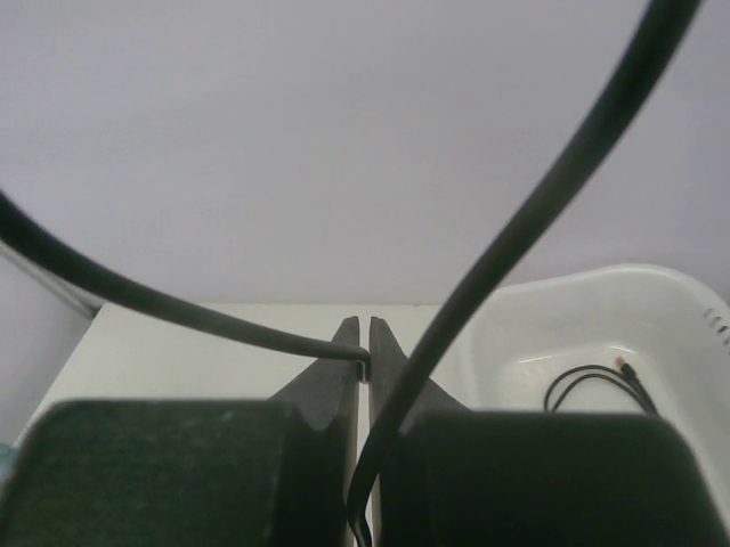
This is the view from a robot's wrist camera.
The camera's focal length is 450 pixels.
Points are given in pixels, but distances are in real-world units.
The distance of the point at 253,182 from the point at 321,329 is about 29.1 cm.
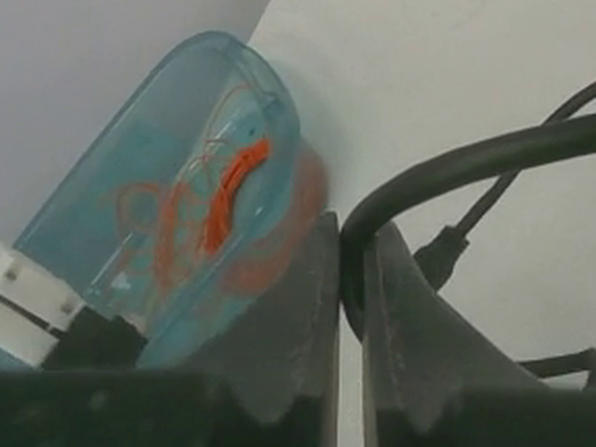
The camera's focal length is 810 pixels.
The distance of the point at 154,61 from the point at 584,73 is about 46.1 cm.
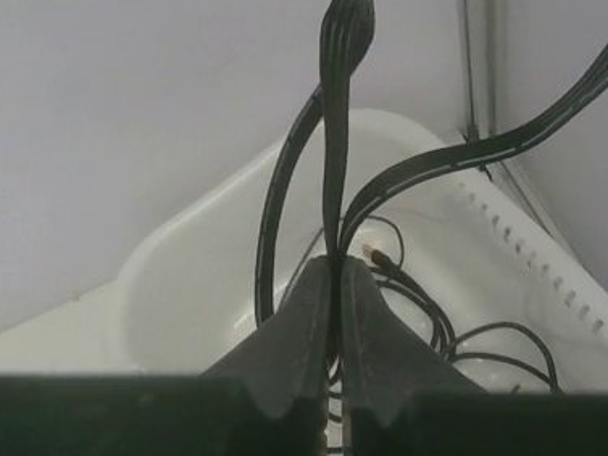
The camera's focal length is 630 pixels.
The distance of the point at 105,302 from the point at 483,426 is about 66.4 cm.
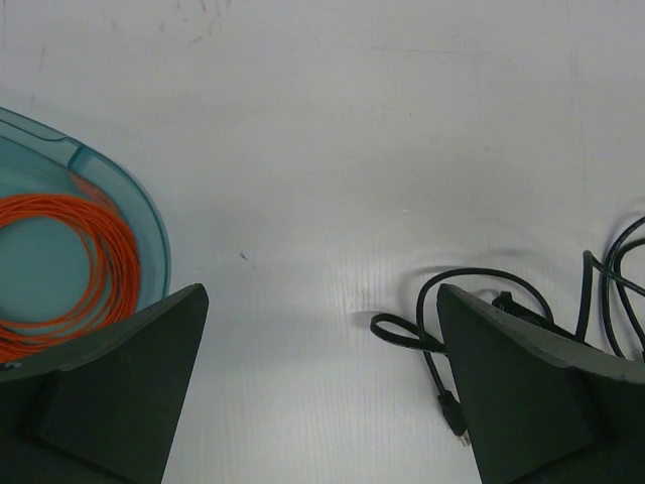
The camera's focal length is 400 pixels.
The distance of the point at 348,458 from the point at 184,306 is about 23.7 cm.
